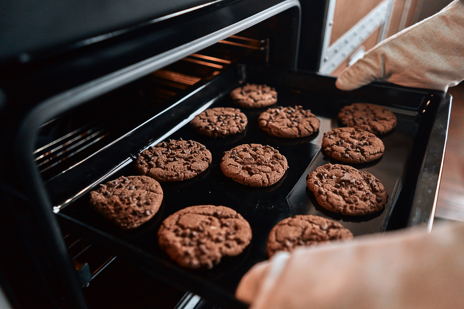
**Question:** length the chocolate cookie at <204, 235> please
**Answer:** 0.083 metres

**Question:** The chocolate cookie at <204, 235> — depth?
**Answer:** 0.357 metres

